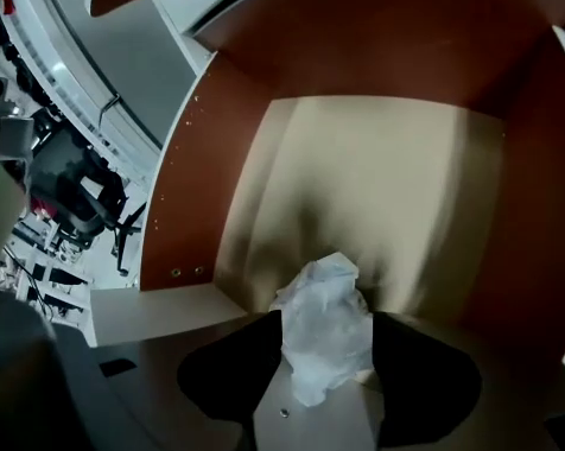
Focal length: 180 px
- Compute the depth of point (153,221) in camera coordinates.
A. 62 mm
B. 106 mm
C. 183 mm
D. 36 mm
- C
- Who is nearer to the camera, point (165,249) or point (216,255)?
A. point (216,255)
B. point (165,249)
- B
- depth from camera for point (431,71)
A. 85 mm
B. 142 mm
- A
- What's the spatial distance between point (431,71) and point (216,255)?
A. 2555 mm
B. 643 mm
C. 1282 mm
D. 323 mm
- D
